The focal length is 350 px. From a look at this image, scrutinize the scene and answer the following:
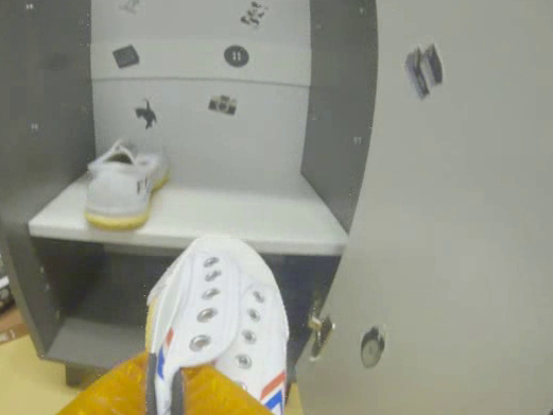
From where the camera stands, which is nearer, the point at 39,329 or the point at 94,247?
the point at 39,329

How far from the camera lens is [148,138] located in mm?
526

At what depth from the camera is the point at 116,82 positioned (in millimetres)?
475

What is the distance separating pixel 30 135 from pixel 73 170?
0.427 feet

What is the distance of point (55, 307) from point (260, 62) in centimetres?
51.0

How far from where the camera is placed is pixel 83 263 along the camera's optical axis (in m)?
0.458

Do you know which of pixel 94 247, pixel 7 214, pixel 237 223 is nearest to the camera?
pixel 7 214

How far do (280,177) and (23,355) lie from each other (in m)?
0.564

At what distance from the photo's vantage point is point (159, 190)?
0.416 meters

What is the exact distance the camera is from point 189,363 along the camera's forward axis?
0.404 ft

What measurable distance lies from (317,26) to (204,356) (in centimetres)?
50.9

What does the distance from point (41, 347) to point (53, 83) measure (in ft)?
1.267

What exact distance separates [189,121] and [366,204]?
330mm

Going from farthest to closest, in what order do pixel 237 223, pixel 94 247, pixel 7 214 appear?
pixel 94 247 > pixel 237 223 > pixel 7 214

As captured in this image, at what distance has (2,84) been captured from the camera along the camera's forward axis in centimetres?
23.1

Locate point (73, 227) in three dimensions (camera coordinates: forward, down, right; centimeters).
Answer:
(30.6, 2.2, -20.2)

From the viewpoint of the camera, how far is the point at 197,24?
46.5 centimetres

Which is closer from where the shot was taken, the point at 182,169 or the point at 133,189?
the point at 133,189

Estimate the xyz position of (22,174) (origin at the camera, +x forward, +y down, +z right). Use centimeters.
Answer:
(28.9, -4.4, -25.7)

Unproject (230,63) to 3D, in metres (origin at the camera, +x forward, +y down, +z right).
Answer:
(0.499, -0.257, -0.054)

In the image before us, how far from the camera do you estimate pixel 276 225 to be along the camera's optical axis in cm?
37.5

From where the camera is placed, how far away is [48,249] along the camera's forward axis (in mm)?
349

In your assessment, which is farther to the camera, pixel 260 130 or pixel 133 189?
pixel 260 130
